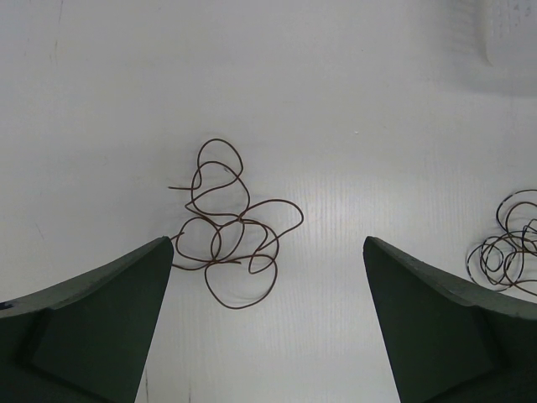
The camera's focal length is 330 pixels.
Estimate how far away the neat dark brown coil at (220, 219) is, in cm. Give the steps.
True size ≈ 12.1 cm
Edges: (180, 187), (277, 266)
Size in pixels = √((277 − 180)² + (266 − 187)²) = 125 px
Depth = focal length × true size ÷ size in pixels = 330 × 12.1 ÷ 125 = 31.9 cm
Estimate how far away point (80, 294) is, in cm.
8.3
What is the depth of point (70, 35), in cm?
30.4
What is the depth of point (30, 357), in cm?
6.3
